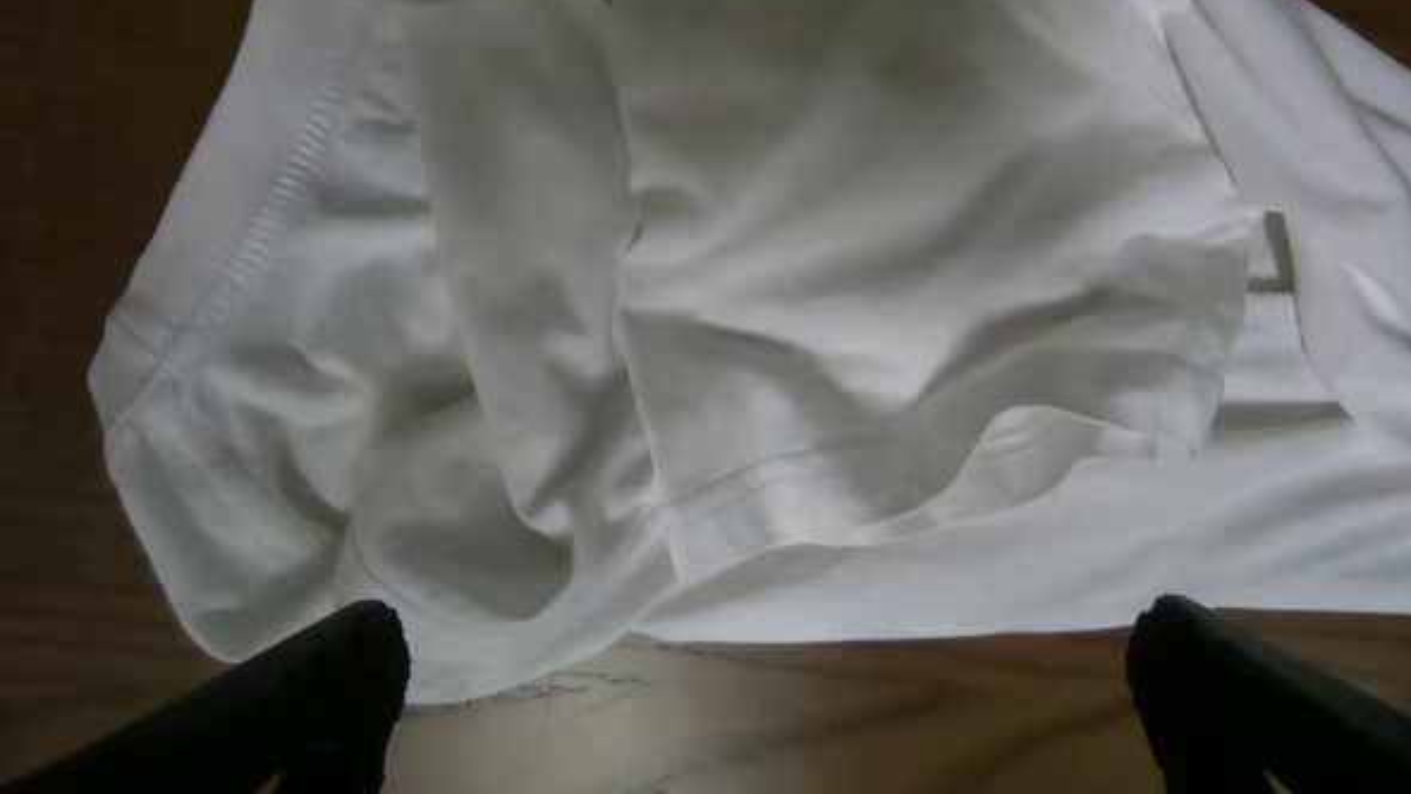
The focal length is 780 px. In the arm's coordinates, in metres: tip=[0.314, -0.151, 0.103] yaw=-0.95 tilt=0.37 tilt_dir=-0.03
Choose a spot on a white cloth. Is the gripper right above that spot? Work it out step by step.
White cloth: at (725, 300)
Where the gripper would land: (667, 425)
Error right in the picture ~ 0.015 m
Error up in the picture ~ 0.033 m
Picture right, in the arm's axes = (cos(yaw), sin(yaw)) = (cos(-0.95), sin(-0.95)) = (0.582, -0.813)
Picture up, in the arm's axes = (-sin(yaw), cos(yaw)) = (0.813, 0.582)
Move = error right * picture right + error up * picture up = 0.015 * (0.582, -0.813) + 0.033 * (0.813, 0.582) = (0.036, 0.007) m
Target = tip + move = (0.314, -0.151) + (0.036, 0.007) = (0.350, -0.144) m
Distance to move = sqrt(0.036**2 + 0.007**2) = 0.037 m
Lined up (within 0.02 m)? 0.037 >= 0.02, so no
